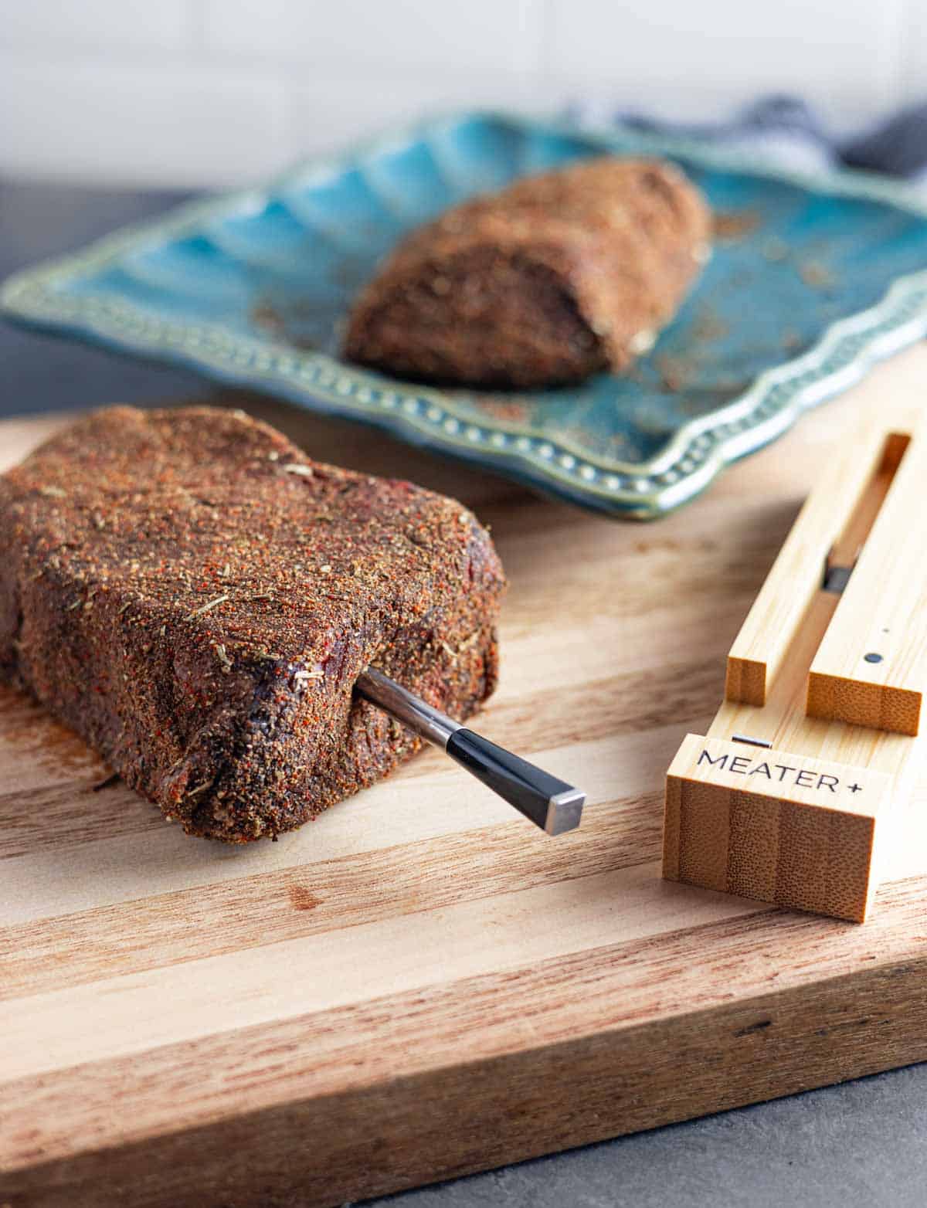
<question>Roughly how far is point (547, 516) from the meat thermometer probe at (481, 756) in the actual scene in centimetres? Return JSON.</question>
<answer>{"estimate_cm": 17.7}</answer>
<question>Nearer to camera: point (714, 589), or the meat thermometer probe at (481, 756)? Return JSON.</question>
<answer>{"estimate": "meat thermometer probe at (481, 756)"}</answer>
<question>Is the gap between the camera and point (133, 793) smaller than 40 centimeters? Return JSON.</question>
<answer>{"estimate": false}</answer>
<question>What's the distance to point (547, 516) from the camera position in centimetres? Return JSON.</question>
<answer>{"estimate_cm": 67.2}</answer>
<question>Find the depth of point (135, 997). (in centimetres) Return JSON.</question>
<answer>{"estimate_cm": 49.6}</answer>
